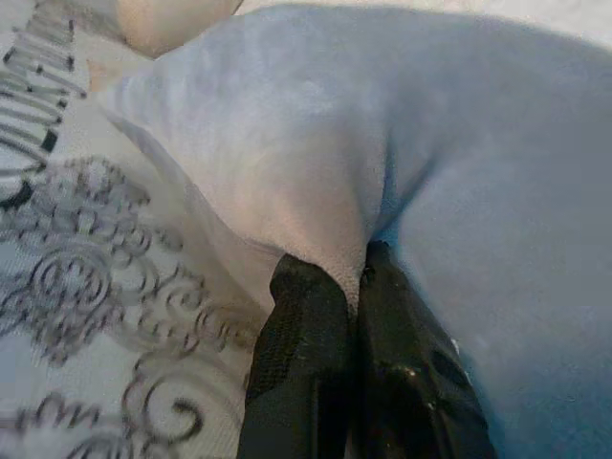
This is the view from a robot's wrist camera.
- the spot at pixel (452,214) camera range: 4.1 inches
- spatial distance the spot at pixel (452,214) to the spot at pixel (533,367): 1.6 inches
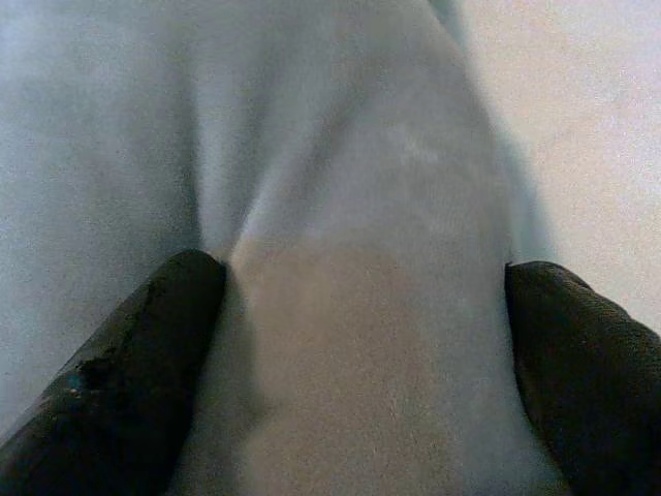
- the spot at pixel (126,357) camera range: 2.5 inches
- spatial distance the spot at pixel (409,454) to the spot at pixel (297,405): 0.8 inches
